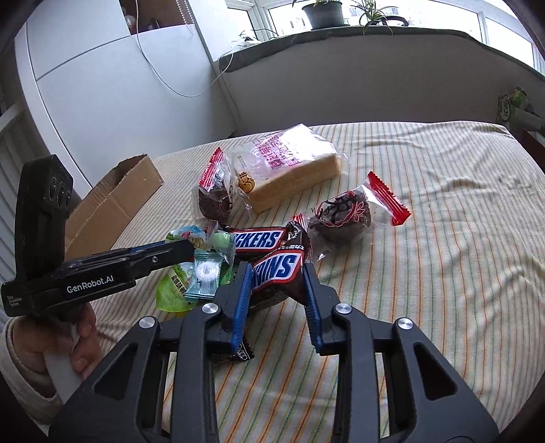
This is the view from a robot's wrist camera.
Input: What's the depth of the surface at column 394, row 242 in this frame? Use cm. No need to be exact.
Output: 14 cm
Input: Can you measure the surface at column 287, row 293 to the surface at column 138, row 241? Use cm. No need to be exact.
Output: 23 cm
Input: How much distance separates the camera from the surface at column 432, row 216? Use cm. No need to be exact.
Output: 14 cm
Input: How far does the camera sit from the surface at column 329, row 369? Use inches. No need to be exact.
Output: 4 in
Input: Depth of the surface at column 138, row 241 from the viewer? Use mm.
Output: 237 mm
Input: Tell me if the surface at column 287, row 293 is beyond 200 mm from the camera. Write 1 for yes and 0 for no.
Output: 0
